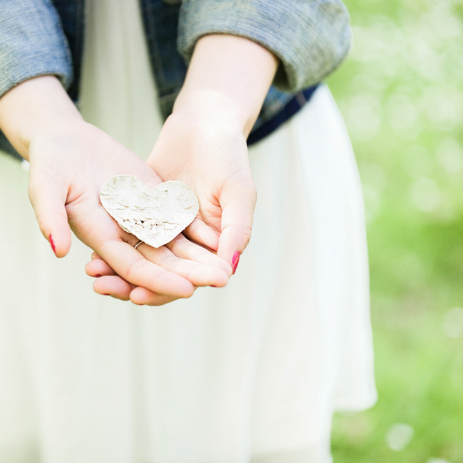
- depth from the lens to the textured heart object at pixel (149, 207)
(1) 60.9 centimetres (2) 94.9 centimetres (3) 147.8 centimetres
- 1
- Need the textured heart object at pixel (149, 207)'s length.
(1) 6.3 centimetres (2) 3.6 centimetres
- 1
